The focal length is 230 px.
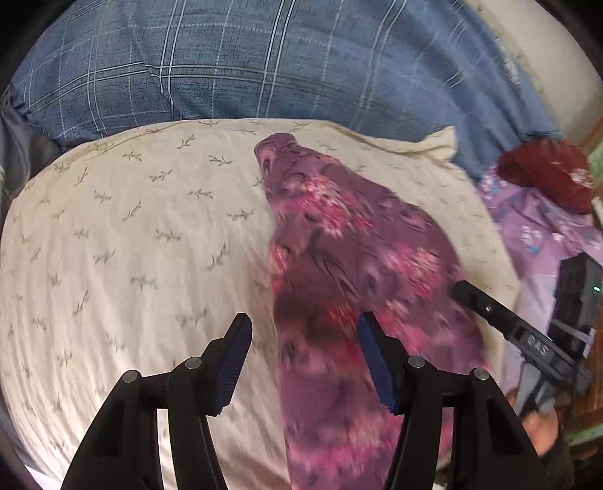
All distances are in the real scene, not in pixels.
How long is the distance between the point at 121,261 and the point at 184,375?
0.151 metres

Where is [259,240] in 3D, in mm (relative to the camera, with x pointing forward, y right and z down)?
(207, -38, -12)

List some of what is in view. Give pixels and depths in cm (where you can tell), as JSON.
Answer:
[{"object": "garment", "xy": [351, 264]}, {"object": "cream sheet", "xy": [124, 241], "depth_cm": 16.4}, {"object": "blue pillow", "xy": [234, 57]}]

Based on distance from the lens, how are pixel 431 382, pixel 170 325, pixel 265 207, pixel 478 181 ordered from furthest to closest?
pixel 478 181
pixel 265 207
pixel 170 325
pixel 431 382

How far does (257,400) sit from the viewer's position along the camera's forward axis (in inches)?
5.82

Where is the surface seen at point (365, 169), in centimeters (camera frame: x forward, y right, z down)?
(30.7, 9.0, -12.0)

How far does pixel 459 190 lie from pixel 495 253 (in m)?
0.144

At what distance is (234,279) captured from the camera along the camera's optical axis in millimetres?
184

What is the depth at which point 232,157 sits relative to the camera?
0.244 meters

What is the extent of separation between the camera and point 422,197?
12.60 inches

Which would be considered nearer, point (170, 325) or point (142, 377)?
point (142, 377)

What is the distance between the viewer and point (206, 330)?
15.8cm

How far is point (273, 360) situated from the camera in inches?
6.54

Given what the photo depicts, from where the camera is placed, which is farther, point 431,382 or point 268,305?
point 268,305

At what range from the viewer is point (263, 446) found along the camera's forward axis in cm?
12.9

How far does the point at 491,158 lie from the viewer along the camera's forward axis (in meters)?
0.432

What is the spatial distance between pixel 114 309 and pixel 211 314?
0.085 meters

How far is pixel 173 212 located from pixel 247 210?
0.072 m
